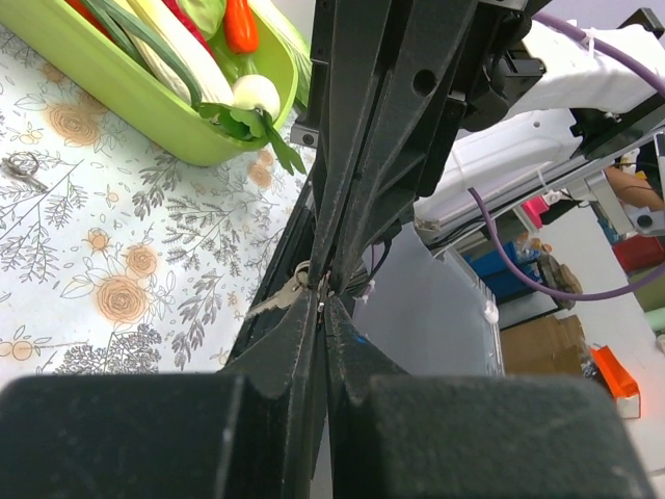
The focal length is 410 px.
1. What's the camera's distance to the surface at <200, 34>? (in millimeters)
Approx. 456 mm
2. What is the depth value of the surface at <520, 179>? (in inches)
Approx. 28.0 in
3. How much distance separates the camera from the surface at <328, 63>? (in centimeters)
Approx. 17.1 cm
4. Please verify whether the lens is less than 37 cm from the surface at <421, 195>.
Yep
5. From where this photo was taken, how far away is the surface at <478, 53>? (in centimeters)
Approx. 17.0 cm
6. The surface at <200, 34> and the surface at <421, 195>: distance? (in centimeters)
Approx. 38.4 cm
